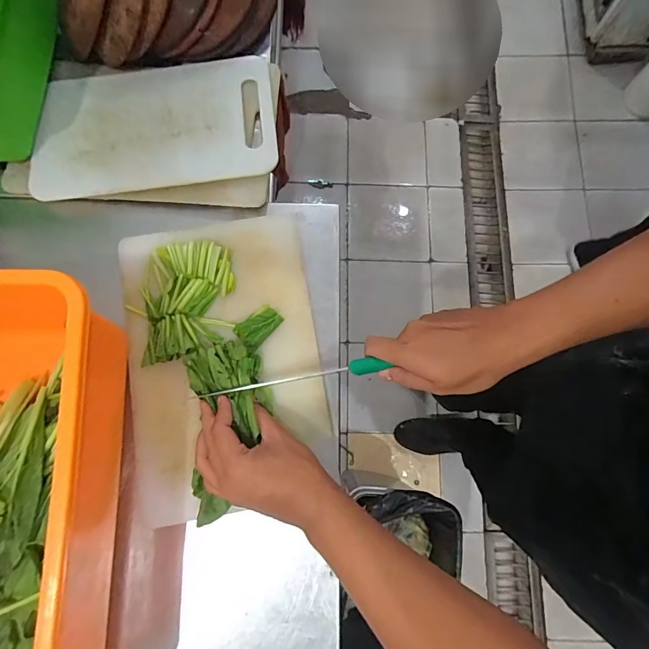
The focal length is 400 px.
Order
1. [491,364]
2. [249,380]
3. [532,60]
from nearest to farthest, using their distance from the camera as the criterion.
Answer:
[491,364] < [249,380] < [532,60]

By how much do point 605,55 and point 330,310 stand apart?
73.26 inches

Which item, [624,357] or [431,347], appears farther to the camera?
[624,357]

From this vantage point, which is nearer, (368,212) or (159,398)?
(159,398)

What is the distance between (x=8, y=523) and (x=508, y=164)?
5.774 ft

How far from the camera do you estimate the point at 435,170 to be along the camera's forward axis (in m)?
1.523

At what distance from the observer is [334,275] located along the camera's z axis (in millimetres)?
514

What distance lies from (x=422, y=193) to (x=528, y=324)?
1.270 meters

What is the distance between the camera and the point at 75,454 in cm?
33.2

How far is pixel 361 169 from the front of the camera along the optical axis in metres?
1.481

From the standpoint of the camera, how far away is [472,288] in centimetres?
146.1

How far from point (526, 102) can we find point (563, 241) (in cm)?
64.4

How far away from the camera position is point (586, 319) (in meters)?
0.346

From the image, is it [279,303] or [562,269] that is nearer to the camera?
[279,303]

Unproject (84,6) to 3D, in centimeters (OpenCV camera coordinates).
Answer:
(-29.9, -39.7, 49.4)

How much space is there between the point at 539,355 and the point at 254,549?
37.1 cm

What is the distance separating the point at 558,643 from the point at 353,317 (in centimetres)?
117.3

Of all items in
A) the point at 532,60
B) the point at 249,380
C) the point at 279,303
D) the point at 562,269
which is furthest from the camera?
the point at 532,60

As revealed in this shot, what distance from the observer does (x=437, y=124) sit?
1.526 m

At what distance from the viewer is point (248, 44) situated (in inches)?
22.60

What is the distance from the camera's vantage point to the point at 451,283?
144.1 cm

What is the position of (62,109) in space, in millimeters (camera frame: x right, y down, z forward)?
(-364, -298, 550)

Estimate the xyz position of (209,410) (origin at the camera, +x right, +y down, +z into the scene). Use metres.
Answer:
(-0.129, 0.097, 0.444)
